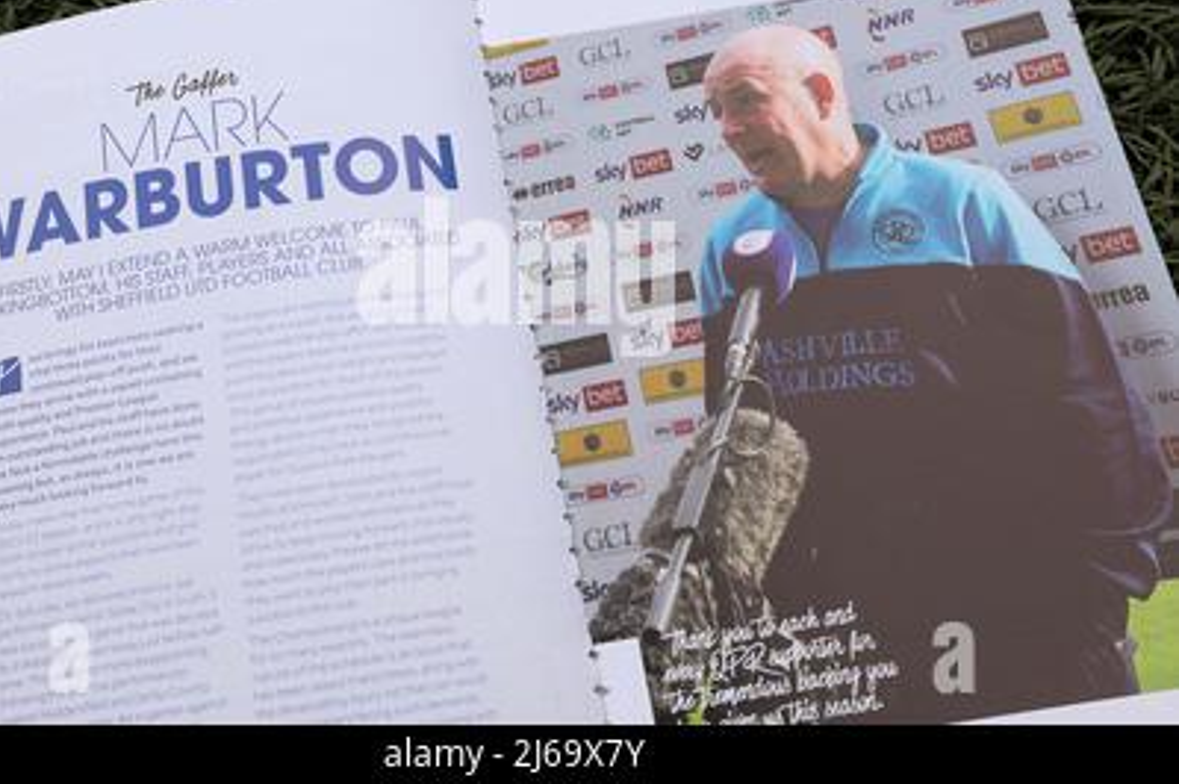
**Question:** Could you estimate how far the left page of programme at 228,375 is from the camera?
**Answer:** 63 centimetres

